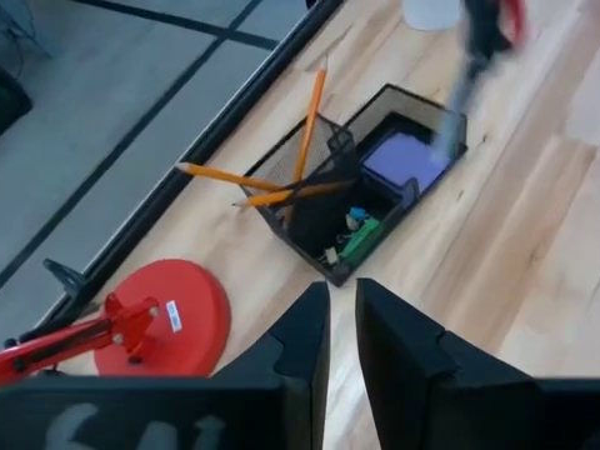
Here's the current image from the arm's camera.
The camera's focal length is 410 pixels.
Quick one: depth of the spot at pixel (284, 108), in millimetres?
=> 551
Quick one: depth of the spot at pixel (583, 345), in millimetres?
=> 316
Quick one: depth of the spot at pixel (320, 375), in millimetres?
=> 69
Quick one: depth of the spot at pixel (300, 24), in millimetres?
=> 609
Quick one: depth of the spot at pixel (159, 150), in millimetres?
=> 1896
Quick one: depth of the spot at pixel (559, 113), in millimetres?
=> 426
